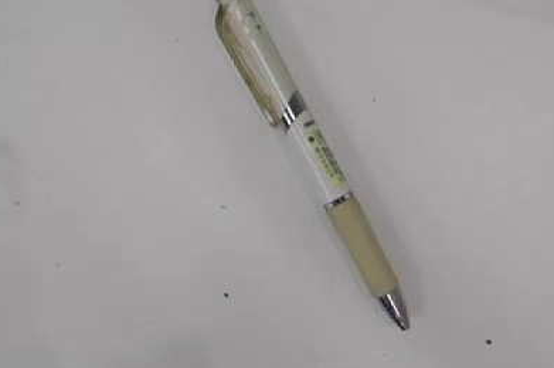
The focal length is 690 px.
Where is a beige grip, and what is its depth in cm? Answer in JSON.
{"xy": [349, 217], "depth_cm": 25.1}
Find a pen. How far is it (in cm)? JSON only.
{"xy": [244, 36], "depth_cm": 24.5}
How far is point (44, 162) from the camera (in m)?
0.258
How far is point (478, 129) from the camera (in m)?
0.259
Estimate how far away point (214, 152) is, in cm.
25.9
